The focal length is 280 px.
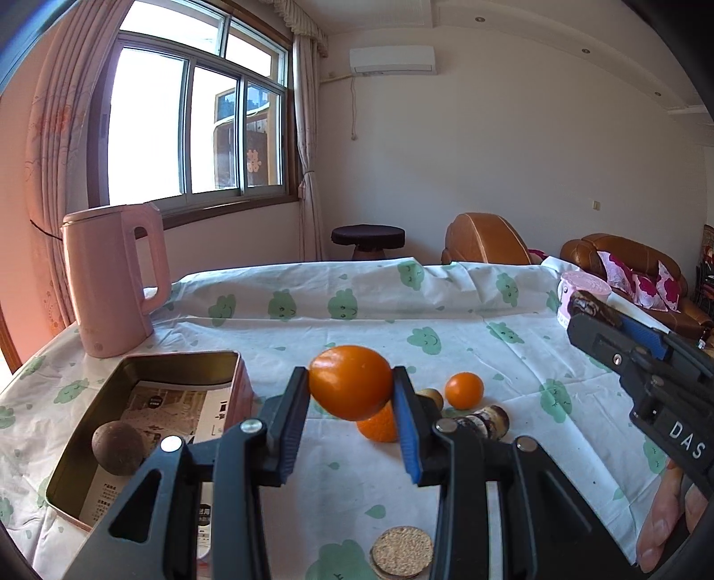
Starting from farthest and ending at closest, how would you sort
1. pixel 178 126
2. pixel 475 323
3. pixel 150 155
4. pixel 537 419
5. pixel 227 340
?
pixel 178 126 → pixel 150 155 → pixel 475 323 → pixel 227 340 → pixel 537 419

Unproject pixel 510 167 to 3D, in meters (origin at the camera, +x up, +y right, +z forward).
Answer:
(1.273, 1.492, 1.964)

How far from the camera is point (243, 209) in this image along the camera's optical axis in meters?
1.619

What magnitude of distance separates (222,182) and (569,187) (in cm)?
302.5

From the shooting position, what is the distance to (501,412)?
0.188m

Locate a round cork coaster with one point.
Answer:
(402, 553)

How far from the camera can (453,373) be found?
28.3 cm

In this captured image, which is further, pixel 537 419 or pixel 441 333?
pixel 441 333

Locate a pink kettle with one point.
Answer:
[112, 286]

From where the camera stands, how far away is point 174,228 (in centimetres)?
110.5

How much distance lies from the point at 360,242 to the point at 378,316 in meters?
1.721

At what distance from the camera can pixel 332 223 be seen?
2579 millimetres

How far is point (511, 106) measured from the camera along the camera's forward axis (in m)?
1.705

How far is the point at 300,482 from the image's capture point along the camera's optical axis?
0.556 ft

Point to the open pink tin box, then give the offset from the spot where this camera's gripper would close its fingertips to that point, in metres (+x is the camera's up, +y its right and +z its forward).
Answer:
(183, 362), offset (-0.025, -0.173, 0.113)

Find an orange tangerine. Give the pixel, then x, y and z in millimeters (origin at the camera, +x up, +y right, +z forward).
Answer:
(350,383), at (-32, 1, 108)

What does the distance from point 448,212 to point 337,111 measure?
4.743ft

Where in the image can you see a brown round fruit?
(117, 447)

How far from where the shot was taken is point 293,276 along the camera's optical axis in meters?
0.431

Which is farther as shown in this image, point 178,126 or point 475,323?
point 178,126

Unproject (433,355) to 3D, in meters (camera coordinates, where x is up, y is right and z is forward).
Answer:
(-0.061, 0.103, 0.317)

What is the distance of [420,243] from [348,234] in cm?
79.6
